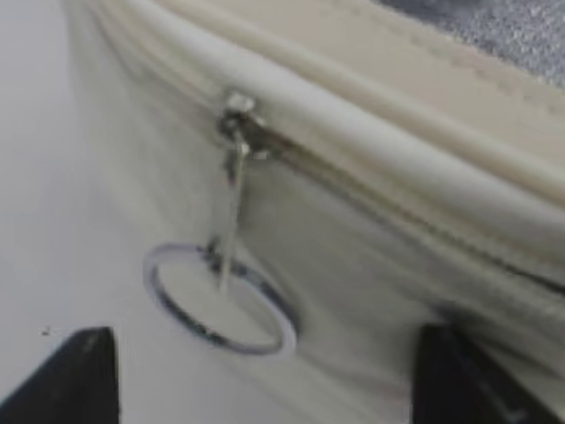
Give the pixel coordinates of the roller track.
I can't tell, because I don't see any roller track.
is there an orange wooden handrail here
No
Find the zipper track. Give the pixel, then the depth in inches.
x=409, y=189, 4 inches
